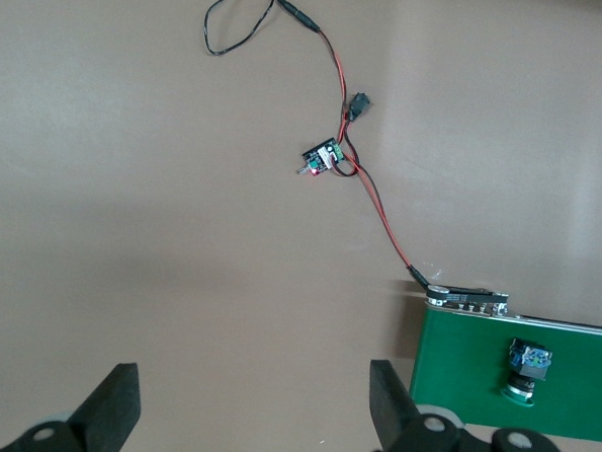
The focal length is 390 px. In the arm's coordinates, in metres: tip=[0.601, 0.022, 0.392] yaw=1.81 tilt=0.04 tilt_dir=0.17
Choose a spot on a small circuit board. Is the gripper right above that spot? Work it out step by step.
Small circuit board: at (320, 157)
Going straight down, the gripper lands at: (275, 229)
Error right in the picture ≈ 0.065 m
Error up in the picture ≈ 0.101 m
Picture right, in the arm's axes = (cos(yaw), sin(yaw)) = (cos(1.81), sin(1.81)) = (-0.237, 0.972)
Picture up, in the arm's axes = (-sin(yaw), cos(yaw)) = (-0.972, -0.237)
Move = error right × picture right + error up × picture up = 0.065 × (-0.237, 0.972) + 0.101 × (-0.972, -0.237) = (-0.114, 0.039) m
New position = tip + move = (0.601, 0.022) + (-0.114, 0.039) = (0.487, 0.061) m
Distance to move = √((-0.114)² + 0.039²) = 0.120 m
Lined up (within 0.02 m)? 0.120 ≥ 0.02, so no
